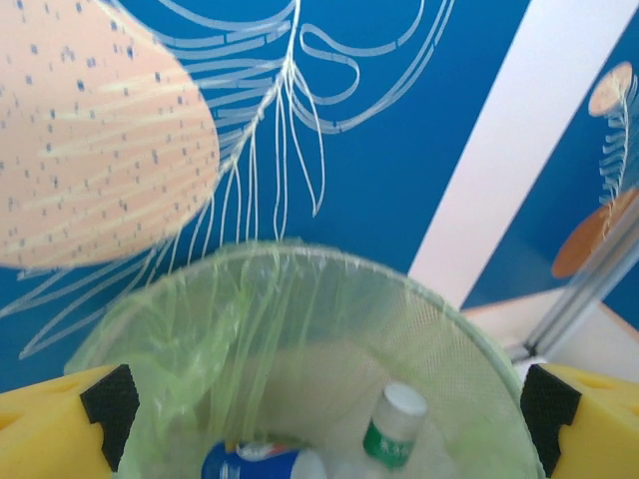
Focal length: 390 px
In end-effector terms, how much left/right and up/down until the tool tip points at the green-labelled bottle near (394, 426)? Report lengths in millimetres. Roughly is fine. Answer: 56 mm right, then 193 mm down
Determine the axial distance between the fingertips and the green-labelled bottle near (394, 426). Report lengths in millimetres. Roughly is fine. Answer: About 143 mm
So how far away from us is the bin near (459, 338) in this picture? Report lengths in millimetres. Roughly is fine. Answer: About 295 mm
